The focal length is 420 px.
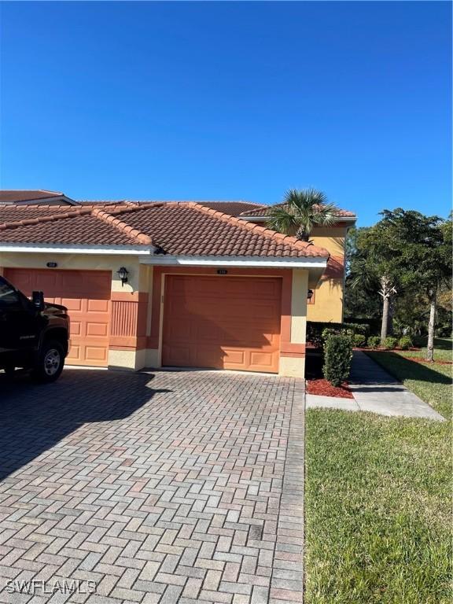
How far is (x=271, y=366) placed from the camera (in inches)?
429

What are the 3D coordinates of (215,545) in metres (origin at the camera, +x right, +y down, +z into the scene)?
(-0.08, 1.94, 3.30)

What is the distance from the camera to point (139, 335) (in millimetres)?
10609

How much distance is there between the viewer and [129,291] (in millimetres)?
10516

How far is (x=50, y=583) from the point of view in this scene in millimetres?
2762

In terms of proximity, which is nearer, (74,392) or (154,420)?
(154,420)

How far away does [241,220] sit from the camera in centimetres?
1262

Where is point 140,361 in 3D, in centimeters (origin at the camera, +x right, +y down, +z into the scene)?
(-224, 154, 1080)

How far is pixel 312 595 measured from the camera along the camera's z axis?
2754mm

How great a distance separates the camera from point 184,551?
10.5 feet

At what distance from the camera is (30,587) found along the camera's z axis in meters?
2.72

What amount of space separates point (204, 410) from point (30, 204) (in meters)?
17.8

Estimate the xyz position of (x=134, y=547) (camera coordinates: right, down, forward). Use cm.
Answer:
(-71, 190, 321)

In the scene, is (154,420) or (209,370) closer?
(154,420)

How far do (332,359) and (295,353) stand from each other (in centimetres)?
102

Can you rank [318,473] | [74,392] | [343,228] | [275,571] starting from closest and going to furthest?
[275,571] → [318,473] → [74,392] → [343,228]

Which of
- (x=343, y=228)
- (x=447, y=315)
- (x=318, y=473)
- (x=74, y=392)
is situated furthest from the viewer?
(x=447, y=315)

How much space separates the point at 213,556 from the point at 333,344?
712 cm

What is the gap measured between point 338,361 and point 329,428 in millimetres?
3376

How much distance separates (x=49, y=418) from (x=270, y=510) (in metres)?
3.91

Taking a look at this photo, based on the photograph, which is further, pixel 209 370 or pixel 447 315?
pixel 447 315

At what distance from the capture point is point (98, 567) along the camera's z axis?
9.68 ft

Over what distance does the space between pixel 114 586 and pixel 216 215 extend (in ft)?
38.3
